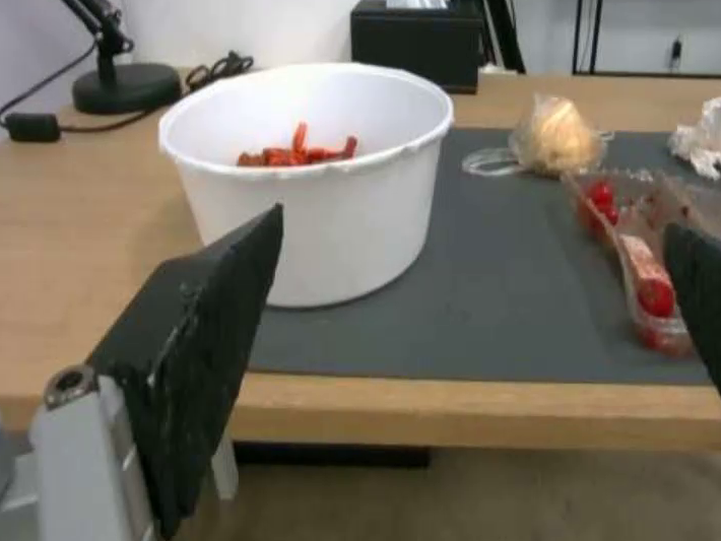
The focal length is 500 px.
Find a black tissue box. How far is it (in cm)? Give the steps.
Position in the image: (435, 44)
Edges: (352, 41), (479, 50)
Apparent size = sqrt((479 - 352)**2 + (50 - 41)**2) = 127 px
Actual size ~ 19.4 cm
Distance = focal length * actual size / apparent size = 500 * 19.4 / 127 = 76.4 cm
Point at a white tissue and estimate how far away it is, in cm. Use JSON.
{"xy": [709, 145], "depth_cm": 55.9}
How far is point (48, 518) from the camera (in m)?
0.060
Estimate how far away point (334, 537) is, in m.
1.134
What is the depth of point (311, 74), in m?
0.497
